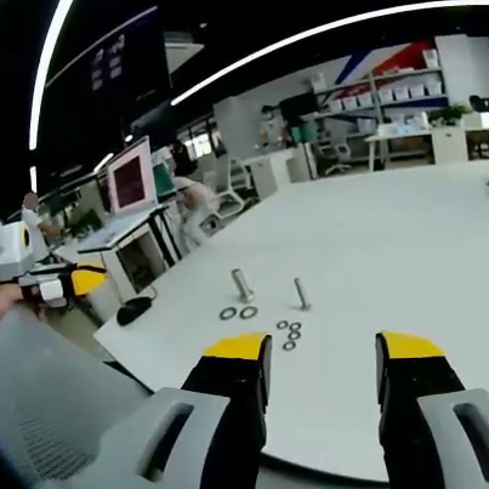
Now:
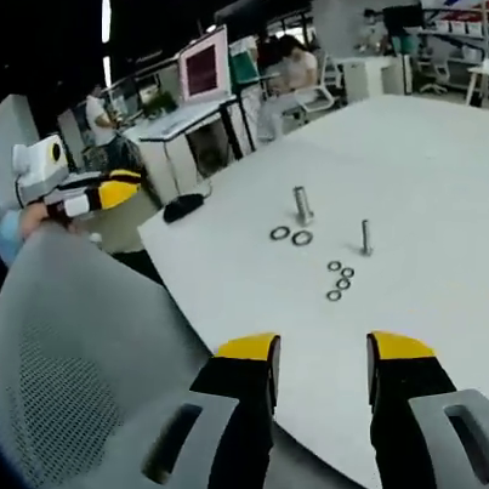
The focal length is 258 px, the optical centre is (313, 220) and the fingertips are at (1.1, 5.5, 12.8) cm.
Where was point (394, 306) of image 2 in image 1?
[343, 339]
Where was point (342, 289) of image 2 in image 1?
[295, 339]
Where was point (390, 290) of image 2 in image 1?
[335, 329]
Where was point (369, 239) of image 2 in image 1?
[305, 295]
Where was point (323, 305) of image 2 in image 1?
[282, 355]
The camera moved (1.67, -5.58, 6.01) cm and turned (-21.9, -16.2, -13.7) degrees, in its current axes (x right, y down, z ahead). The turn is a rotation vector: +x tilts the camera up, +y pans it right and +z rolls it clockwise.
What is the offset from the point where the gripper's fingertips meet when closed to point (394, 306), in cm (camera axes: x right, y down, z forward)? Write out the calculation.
Match in image 1: (343, 339)
Lens distortion: large, but it mostly cancels out here
With the camera's turn undone = (343, 339) rotated by (21.9, 16.2, 13.7) degrees = (397, 249)
Shift in y = 249 - 306 = -57 px
Pixels from centre = 249 - 220 = 29 px
Depth = (focal length * move down - pixels from centre * move ahead) / shift = (258 * (-5.58) - 29 * 6.01) / (-57) = (-1439.64 - 174.29) / (-57) = -1613.93 / (-57) = 28.3 cm
Right of the camera ≈ 9.6 cm
Down from the camera ≈ 10.1 cm
Offset = (right, down, depth) - fingertips = (9.6, 10.1, 28.3) - (1.1, 5.5, 12.8) = (8.5, 4.6, 15.5) cm
If I closed now, would that point be between the fingertips? no
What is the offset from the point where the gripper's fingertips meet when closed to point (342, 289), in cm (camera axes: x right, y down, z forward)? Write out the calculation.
Match in image 1: (295, 339)
Lens distortion: too large to triangulate
Depth ≈ 32.6 cm
Right of the camera ≈ 3.8 cm
Down from the camera ≈ 9.0 cm
Offset = (right, down, depth) - fingertips = (3.8, 9.0, 32.6) - (1.1, 5.5, 12.8) = (2.7, 3.5, 19.8) cm
If I closed now, would that point be between the fingertips? no
